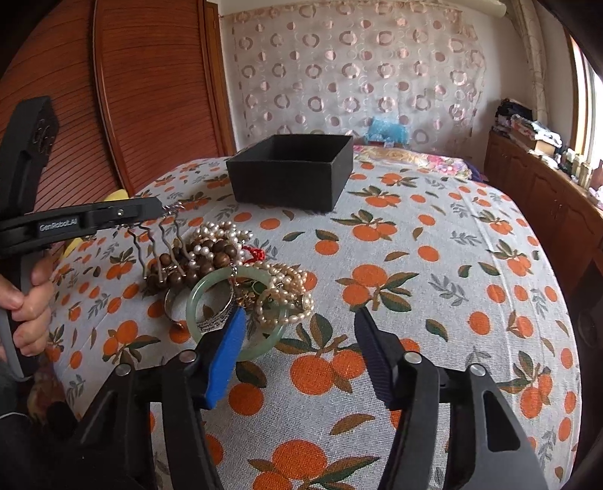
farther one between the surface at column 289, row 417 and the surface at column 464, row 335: surface at column 464, row 335
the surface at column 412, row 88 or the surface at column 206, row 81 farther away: surface at column 412, row 88
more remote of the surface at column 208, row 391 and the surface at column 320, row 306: surface at column 320, row 306
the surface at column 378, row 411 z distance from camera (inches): 4.0
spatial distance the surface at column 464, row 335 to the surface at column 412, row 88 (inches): 82.9
